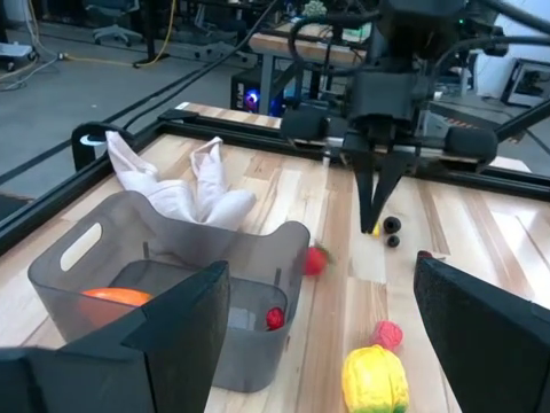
Input: teleop check: sideways distance from claw to the small red berry seen at column 274, row 317?
Output: The side-to-side move that centers the gripper on the small red berry seen at column 274, row 317 is 2.2 centimeters left.
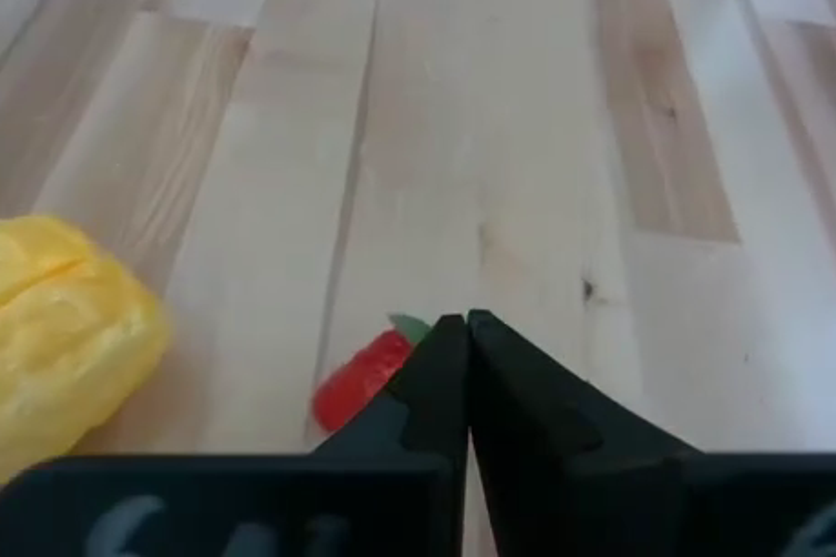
Input: teleop check: sideways distance from claw to the strawberry seen at column 356, row 383?
Output: The side-to-side move that centers the gripper on the strawberry seen at column 356, row 383 is 2.3 centimeters left.
